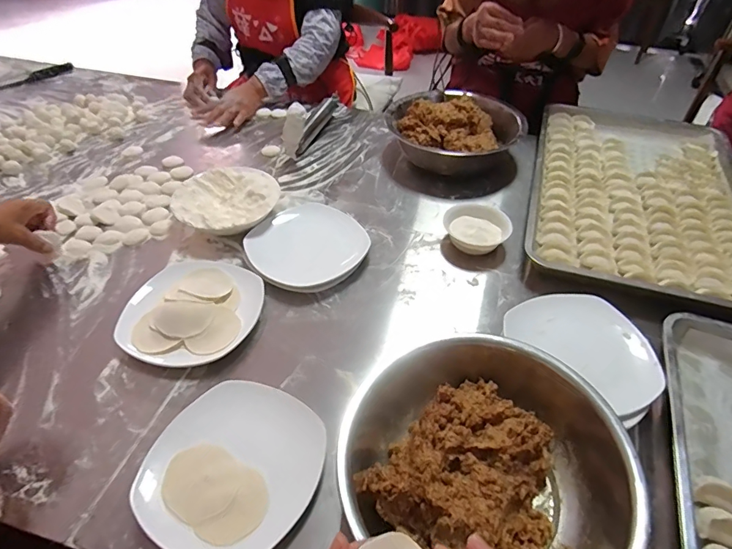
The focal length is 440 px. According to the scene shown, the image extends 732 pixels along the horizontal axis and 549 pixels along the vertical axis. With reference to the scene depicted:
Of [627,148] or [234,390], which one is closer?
[234,390]

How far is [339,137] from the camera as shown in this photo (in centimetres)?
98.7

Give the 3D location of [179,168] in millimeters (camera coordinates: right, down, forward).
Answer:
(-362, -207, 884)

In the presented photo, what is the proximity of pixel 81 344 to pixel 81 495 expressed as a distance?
8.18 inches

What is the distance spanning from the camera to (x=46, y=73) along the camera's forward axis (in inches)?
47.03

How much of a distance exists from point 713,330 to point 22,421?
0.86 m

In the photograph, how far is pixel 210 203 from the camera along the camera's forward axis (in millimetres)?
755

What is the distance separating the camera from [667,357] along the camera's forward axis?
0.52 meters

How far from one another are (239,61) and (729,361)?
4.338 ft

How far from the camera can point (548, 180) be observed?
2.737 feet

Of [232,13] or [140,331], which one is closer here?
[140,331]

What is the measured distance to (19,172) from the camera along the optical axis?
0.89 m

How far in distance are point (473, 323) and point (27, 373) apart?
577mm

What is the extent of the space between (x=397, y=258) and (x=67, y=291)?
19.38 inches

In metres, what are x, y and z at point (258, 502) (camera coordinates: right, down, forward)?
(-0.107, 0.231, 0.452)

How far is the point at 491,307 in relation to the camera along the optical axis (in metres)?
0.64

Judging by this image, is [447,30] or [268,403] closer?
[268,403]

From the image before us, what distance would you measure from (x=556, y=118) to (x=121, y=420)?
99.0cm

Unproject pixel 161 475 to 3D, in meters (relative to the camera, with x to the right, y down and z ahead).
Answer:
(-0.210, 0.208, 0.470)

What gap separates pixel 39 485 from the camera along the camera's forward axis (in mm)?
482

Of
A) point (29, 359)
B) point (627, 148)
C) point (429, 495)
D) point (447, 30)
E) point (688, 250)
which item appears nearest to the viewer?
point (429, 495)

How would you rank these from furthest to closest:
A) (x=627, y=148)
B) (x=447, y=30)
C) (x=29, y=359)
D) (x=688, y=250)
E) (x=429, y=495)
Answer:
(x=447, y=30) > (x=627, y=148) > (x=688, y=250) > (x=29, y=359) > (x=429, y=495)

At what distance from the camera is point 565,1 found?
946 millimetres
